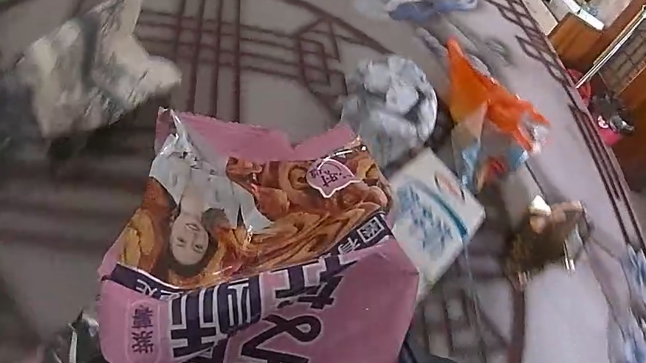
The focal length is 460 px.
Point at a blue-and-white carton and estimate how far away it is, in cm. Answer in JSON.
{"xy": [435, 219], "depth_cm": 22.6}
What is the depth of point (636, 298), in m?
0.31
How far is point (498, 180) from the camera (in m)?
0.32
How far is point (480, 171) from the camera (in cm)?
28.2
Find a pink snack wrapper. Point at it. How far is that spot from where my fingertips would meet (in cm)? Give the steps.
Where the fingertips would meet: at (272, 325), depth ≈ 13.1 cm
Pink snack wrapper: at (254, 277), depth ≈ 9.5 cm
Forward = object depth - fingertip depth = 9.5 - 13.1 = -3.6 cm
Right of the fingertips ≈ -0.4 cm
Down from the fingertips ≈ -2.0 cm
Distance = √(forward² + right² + down²) = √((-3.6)² + (-0.4)² + (-2.0)²) = 4.1 cm
